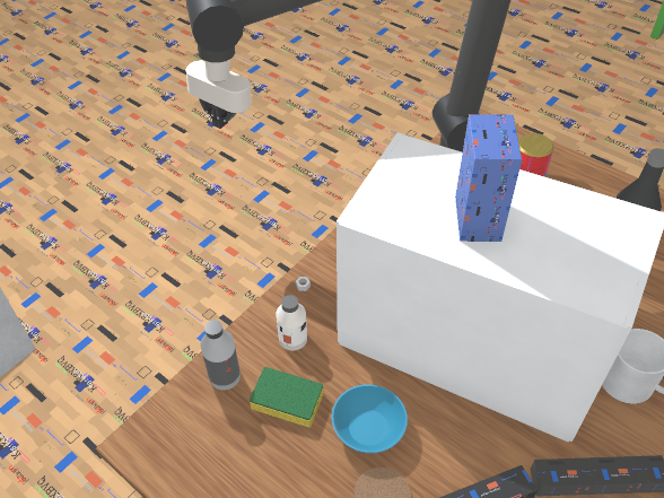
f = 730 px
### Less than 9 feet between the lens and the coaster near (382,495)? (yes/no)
Yes.

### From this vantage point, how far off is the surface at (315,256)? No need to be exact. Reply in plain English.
Around 5 feet.

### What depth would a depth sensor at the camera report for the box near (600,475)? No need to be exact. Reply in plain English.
Looks like 4 feet.

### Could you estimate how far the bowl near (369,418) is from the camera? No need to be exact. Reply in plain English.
Roughly 4 feet.

